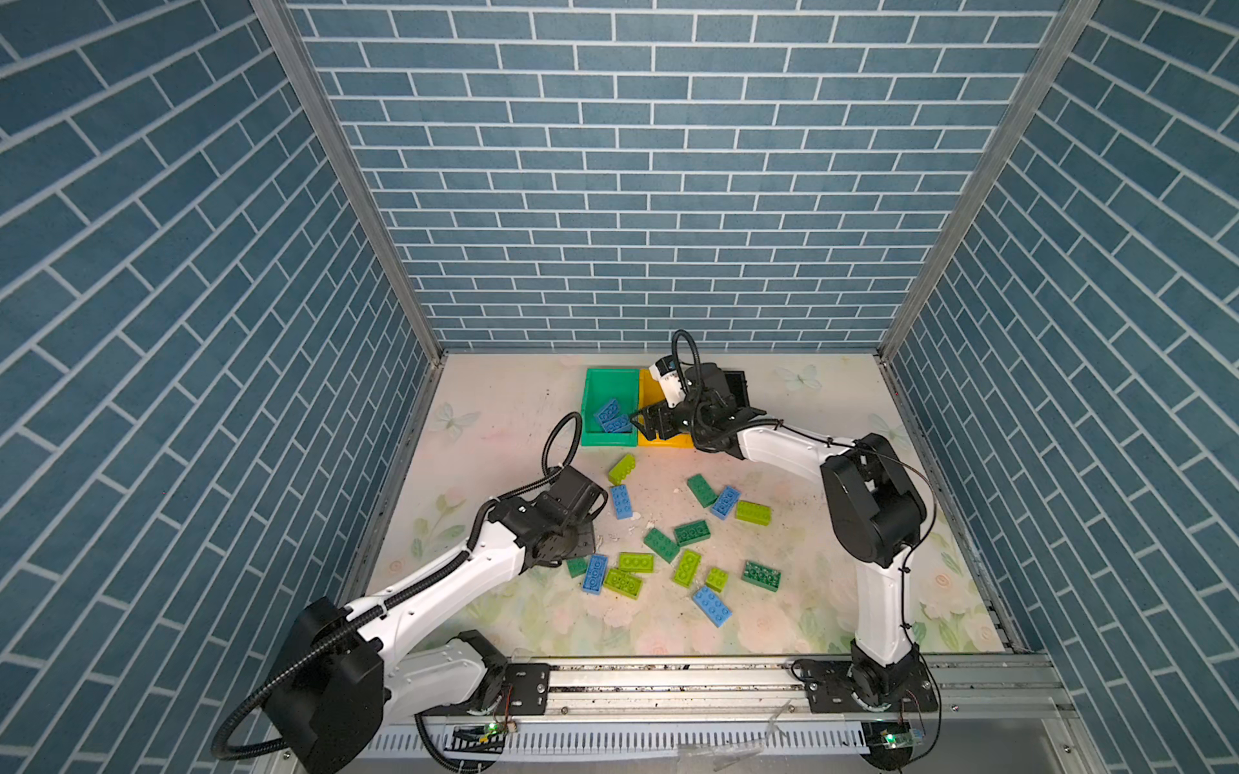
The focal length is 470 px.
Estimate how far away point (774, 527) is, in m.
0.933
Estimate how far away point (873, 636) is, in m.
0.640
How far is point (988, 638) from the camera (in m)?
0.812
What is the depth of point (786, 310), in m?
1.176
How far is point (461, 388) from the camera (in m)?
1.160
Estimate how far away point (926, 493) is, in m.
0.997
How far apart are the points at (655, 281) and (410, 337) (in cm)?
61.4
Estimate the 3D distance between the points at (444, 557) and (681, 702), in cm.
47.4
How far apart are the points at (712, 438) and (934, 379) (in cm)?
66.1
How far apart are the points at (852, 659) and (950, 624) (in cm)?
26.1
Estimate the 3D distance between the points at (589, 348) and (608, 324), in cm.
10.4
